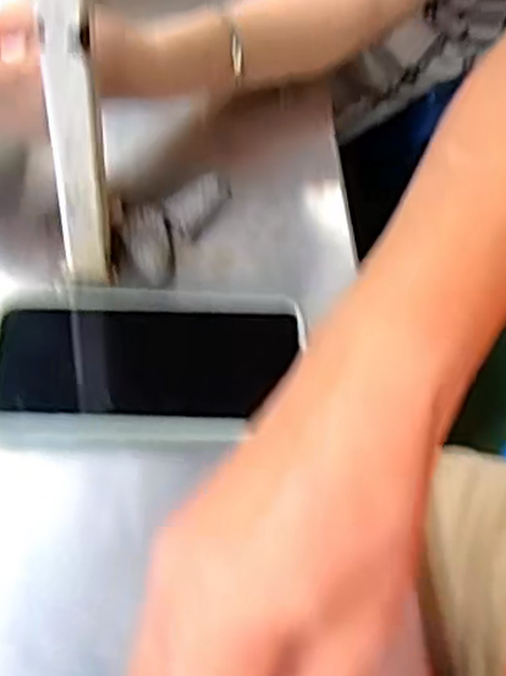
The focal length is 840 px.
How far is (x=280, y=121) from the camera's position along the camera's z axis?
54.7cm

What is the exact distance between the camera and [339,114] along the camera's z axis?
843 mm

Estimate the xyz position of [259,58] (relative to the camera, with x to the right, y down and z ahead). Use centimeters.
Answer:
(0.5, -18.5, 54.0)

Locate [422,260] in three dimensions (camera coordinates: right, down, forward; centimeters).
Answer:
(5.0, -2.3, 25.0)

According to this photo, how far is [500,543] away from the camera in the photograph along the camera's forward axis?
1.495ft

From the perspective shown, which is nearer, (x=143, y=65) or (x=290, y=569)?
(x=290, y=569)

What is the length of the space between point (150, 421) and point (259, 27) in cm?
27.7

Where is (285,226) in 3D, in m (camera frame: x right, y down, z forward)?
(0.020, -0.068, 0.512)

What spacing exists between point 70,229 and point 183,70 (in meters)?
0.135

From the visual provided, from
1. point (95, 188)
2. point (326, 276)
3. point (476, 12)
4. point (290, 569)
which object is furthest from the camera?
point (476, 12)

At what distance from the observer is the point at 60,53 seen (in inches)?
13.18

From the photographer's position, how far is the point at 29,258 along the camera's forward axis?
533mm

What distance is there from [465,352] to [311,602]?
0.256ft

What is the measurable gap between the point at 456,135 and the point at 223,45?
0.248 metres

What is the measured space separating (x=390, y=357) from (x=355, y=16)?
0.382 m

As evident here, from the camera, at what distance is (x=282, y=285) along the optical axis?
0.468m

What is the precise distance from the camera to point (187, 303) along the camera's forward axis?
453 mm

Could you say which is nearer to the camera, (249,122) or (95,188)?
(95,188)

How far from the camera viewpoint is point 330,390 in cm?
23.4

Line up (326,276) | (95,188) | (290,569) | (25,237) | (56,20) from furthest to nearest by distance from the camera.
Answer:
(25,237) → (326,276) → (95,188) → (56,20) → (290,569)

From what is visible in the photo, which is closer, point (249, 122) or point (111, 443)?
point (111, 443)

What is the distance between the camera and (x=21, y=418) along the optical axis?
1.335 ft

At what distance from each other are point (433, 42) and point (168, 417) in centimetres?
56.4
